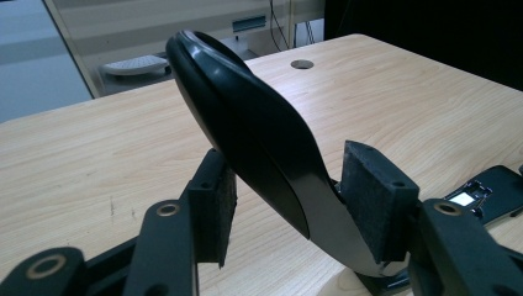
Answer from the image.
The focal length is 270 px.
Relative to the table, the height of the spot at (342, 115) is 0 mm.
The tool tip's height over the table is 160 mm.
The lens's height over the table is 240 mm.
